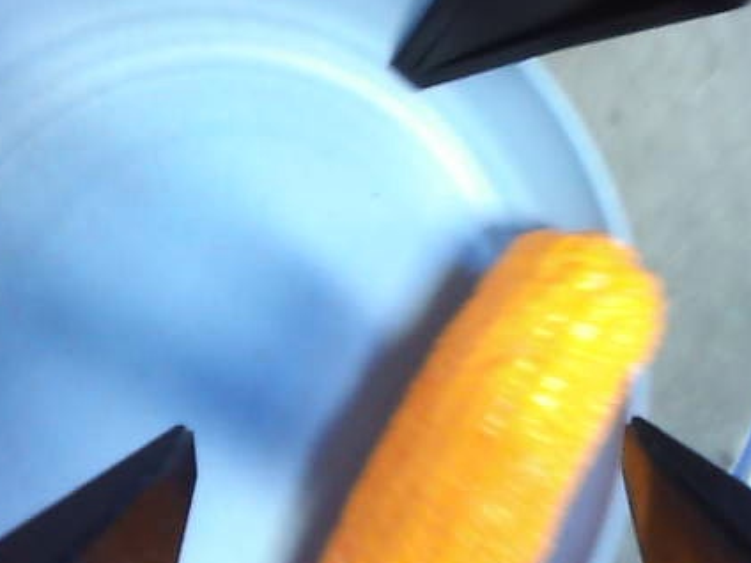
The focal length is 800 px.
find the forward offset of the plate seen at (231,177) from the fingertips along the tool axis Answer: Still 12.2 centimetres.
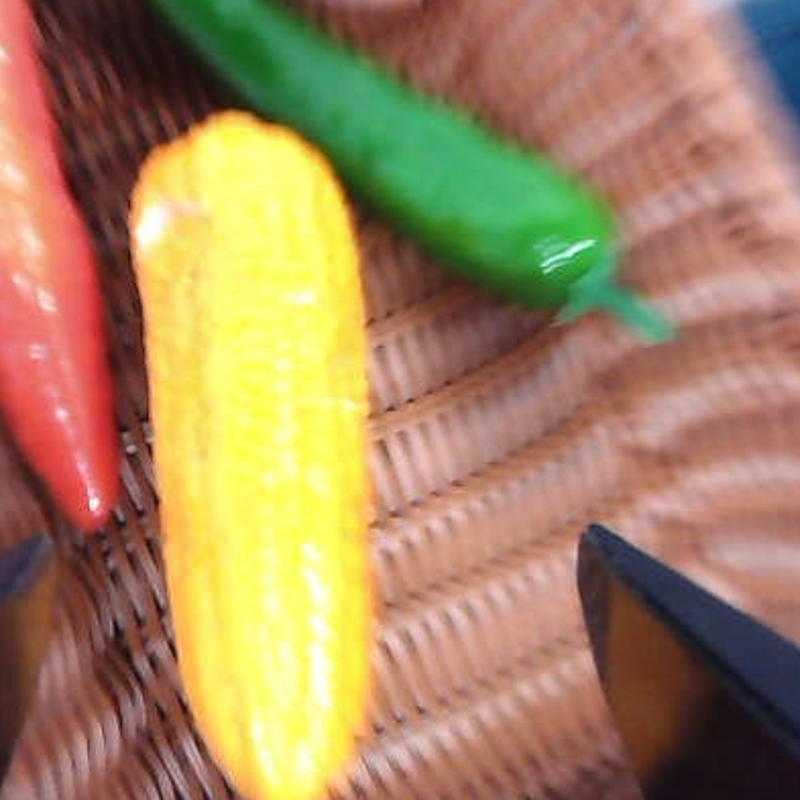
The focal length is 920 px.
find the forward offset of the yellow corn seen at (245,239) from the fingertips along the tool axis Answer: Still 7.1 centimetres.
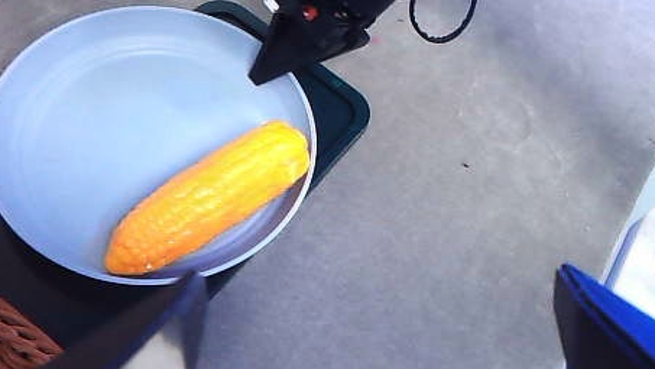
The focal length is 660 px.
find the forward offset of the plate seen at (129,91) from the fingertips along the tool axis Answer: Still 34.1 centimetres.
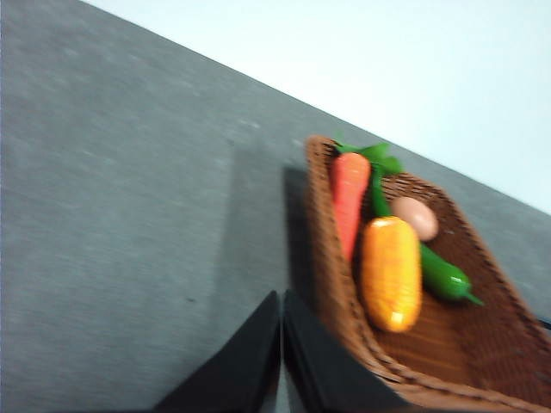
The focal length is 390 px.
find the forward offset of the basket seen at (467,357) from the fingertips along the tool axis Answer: Still 15.9 centimetres.
